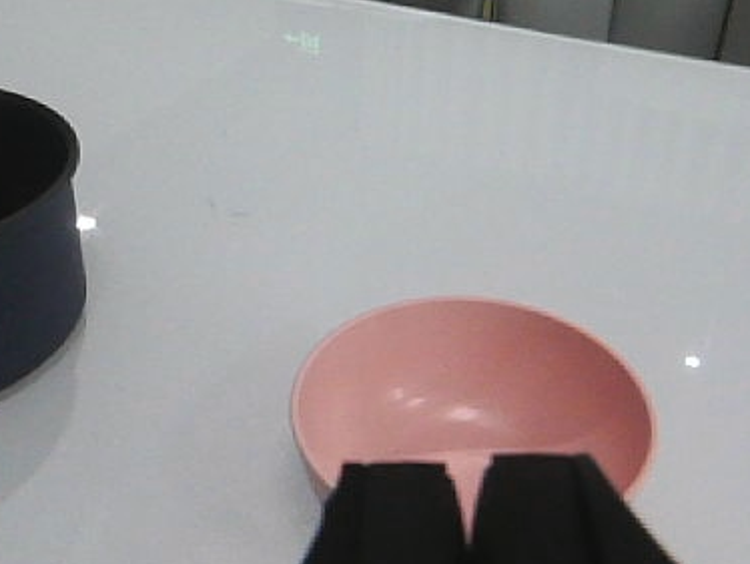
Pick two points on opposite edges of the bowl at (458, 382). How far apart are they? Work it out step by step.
True span ~ 13.4 cm
Opposite edges: (291, 406), (648, 406)
Span in pixels = 648 - 291 = 357 px
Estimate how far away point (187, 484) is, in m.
0.40
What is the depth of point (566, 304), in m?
0.53
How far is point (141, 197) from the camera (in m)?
0.59
